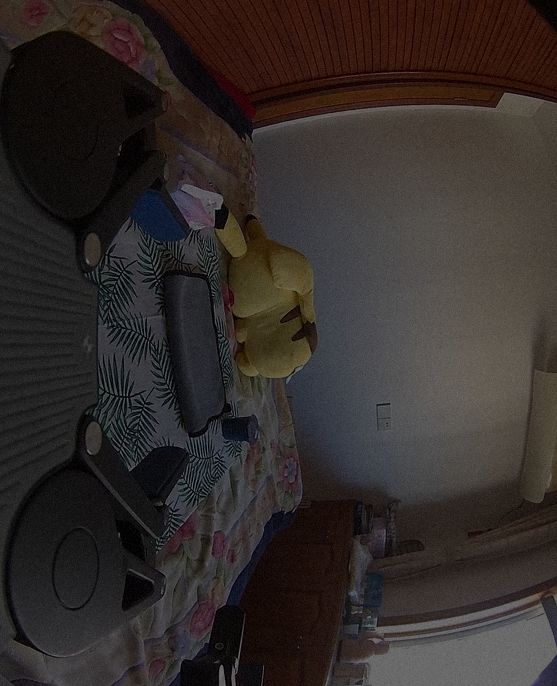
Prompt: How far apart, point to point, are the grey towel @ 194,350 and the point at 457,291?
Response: Roughly 165.3 centimetres in a straight line.

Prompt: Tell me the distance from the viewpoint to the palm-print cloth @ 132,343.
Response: That's 43.9 centimetres.

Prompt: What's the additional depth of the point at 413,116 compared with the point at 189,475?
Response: 92.5 centimetres behind.

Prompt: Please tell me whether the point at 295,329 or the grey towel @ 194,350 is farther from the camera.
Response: Farther: the point at 295,329

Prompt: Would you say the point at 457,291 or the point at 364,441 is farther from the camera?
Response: It's the point at 364,441.

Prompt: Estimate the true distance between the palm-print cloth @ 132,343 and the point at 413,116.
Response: About 216.2 centimetres, straight-line.

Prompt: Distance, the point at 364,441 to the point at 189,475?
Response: Around 155.4 centimetres, point to point.

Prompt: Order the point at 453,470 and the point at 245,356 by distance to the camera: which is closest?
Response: It's the point at 245,356.

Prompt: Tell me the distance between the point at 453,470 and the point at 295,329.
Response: They're about 166.1 centimetres apart.

